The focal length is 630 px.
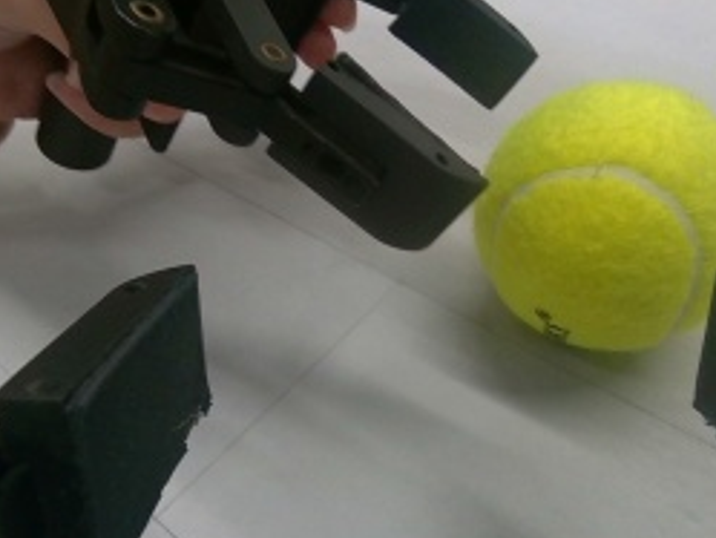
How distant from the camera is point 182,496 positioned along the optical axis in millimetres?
150

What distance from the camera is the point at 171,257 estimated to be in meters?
0.209

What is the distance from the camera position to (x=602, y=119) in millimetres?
132

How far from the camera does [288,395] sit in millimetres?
167

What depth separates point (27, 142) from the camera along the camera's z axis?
0.877 ft

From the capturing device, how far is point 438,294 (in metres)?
0.187

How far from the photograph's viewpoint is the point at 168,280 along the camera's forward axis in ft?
0.304

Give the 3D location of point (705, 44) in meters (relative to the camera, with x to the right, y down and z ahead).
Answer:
(0.161, -0.103, 0.278)

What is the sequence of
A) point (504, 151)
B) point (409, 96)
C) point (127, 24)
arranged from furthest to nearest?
1. point (409, 96)
2. point (504, 151)
3. point (127, 24)

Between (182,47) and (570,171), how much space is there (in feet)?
0.265

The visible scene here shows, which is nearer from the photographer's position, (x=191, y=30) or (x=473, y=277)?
(x=191, y=30)

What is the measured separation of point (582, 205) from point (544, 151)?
16mm

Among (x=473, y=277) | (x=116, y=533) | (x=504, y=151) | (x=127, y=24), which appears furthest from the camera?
(x=473, y=277)

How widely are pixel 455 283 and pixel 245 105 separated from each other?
0.310 ft

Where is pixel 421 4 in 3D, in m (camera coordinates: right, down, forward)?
(0.019, -0.078, 0.183)

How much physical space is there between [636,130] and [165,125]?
0.364ft

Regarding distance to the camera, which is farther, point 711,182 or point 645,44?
point 645,44

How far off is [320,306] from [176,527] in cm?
7.1

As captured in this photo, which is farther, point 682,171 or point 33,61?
point 33,61

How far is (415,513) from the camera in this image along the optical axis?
0.464 feet

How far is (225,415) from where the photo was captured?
16.5cm

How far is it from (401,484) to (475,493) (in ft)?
0.057

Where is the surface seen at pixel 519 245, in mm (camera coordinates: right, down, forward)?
(37, -5, 141)
